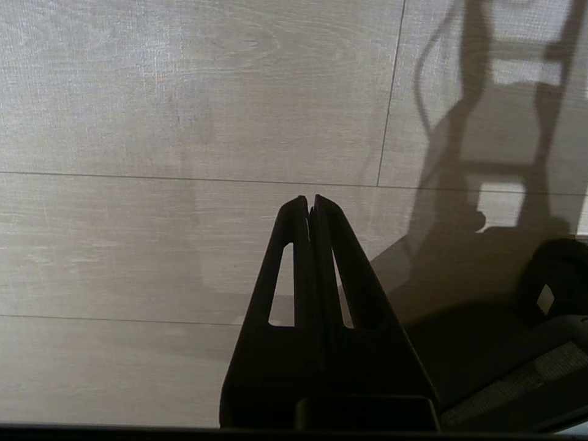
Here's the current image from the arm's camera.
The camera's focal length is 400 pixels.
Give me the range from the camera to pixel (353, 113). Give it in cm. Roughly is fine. 42 cm
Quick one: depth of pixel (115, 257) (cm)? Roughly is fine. 47 cm
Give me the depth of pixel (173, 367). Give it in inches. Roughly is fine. 22 in
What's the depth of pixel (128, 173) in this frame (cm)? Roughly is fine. 43 cm
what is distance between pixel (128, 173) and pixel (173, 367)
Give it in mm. 283 mm
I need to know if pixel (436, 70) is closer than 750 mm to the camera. yes
